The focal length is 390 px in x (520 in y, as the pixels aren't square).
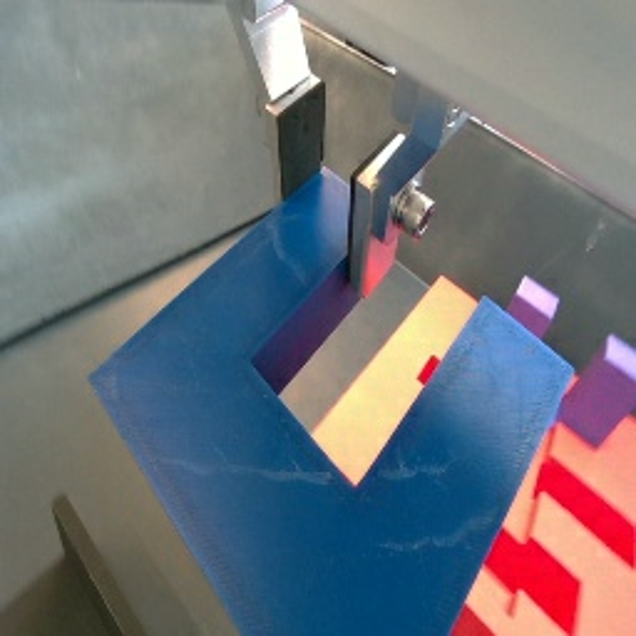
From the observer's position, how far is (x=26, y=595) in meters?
0.21

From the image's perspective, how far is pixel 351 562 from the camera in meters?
0.09

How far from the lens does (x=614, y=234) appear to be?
0.39 m

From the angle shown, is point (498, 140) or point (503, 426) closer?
point (503, 426)

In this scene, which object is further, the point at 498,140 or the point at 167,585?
the point at 498,140

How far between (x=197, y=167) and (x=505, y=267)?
36.0 centimetres

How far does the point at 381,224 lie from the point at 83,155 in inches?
13.17

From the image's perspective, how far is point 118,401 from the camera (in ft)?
0.37

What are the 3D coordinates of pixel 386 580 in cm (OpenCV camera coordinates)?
(1.8, 4.7, 9.2)

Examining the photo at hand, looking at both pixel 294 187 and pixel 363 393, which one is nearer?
pixel 294 187

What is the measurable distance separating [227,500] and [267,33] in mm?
108

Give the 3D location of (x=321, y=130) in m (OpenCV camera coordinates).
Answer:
(0.004, -0.054, 0.148)

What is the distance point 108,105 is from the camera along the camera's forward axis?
371 mm

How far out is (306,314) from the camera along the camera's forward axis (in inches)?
5.24

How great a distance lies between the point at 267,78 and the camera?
0.421 feet

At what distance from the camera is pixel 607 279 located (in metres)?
0.40

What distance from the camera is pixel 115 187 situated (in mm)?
365

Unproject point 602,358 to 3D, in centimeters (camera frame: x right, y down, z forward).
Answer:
(21.8, 2.3, 28.7)

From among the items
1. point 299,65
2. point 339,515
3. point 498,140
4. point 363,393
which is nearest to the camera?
point 339,515

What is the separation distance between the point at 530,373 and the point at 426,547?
0.177ft

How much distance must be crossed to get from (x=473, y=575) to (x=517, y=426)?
35mm

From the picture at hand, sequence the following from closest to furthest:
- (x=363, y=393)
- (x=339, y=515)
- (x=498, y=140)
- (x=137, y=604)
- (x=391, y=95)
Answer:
(x=339, y=515) < (x=137, y=604) < (x=363, y=393) < (x=498, y=140) < (x=391, y=95)

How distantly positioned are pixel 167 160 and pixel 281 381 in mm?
335
